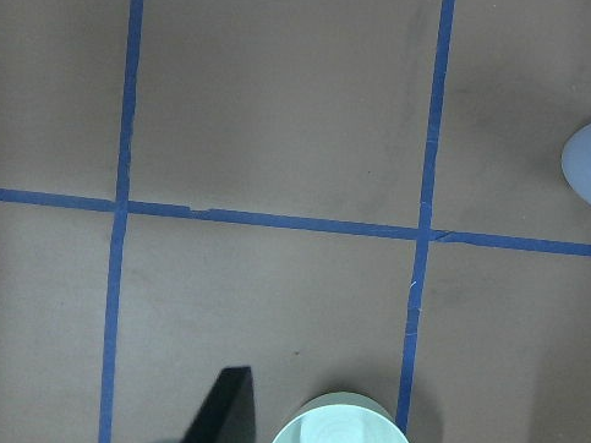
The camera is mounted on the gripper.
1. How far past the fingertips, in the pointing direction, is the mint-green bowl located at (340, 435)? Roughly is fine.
30 cm
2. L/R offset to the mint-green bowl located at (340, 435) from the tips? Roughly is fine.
5 cm left
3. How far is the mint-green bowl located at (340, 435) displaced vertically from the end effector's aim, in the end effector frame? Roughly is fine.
19 cm down
